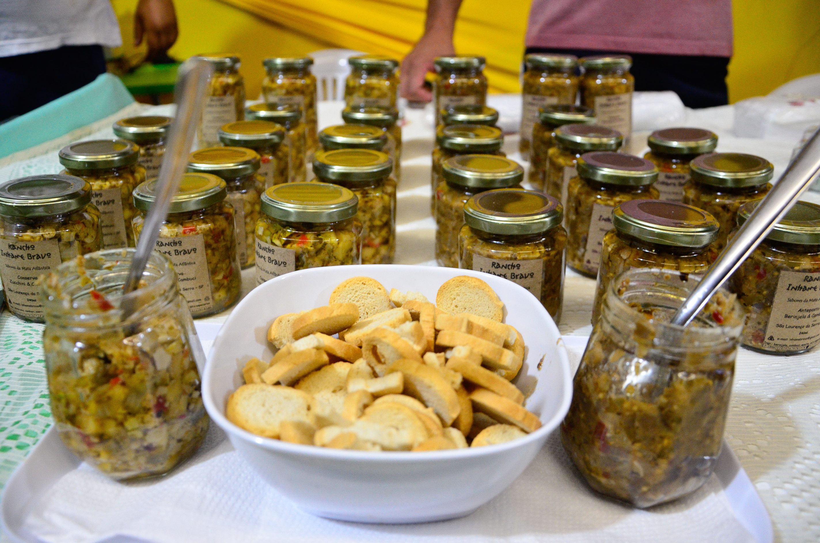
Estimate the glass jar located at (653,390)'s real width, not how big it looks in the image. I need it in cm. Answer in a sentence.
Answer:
The span of the glass jar located at (653,390) from edge to edge is 7.9 cm.
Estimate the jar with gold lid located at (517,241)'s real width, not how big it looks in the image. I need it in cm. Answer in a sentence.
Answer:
The span of the jar with gold lid located at (517,241) from edge to edge is 7.2 cm.
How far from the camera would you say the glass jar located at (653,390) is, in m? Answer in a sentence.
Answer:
The glass jar located at (653,390) lies at roughly 0.398 m from the camera.
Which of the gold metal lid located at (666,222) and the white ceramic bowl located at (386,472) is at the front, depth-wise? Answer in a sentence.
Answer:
Between the gold metal lid located at (666,222) and the white ceramic bowl located at (386,472), the one more in the foreground is the white ceramic bowl.
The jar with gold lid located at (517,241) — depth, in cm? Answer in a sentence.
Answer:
The range from the camera to the jar with gold lid located at (517,241) is 55.0 cm.
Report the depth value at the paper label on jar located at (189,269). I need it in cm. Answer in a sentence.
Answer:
The range from the camera to the paper label on jar located at (189,269) is 56.2 cm.
